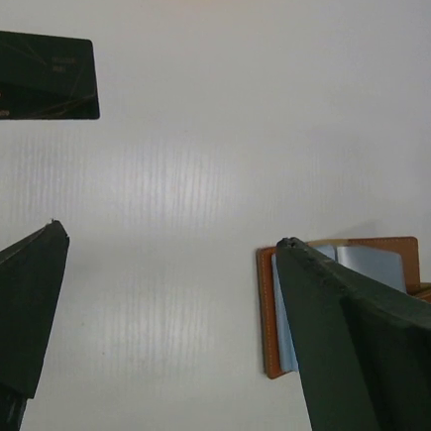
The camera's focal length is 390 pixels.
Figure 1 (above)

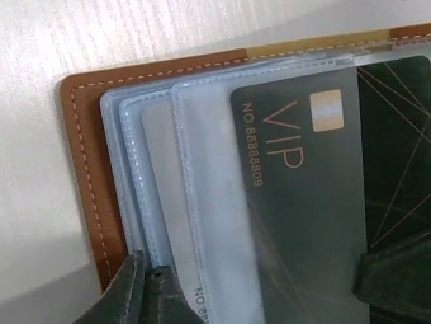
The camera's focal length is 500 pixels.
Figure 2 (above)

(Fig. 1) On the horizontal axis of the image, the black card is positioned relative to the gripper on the left.
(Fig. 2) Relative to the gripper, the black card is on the right.
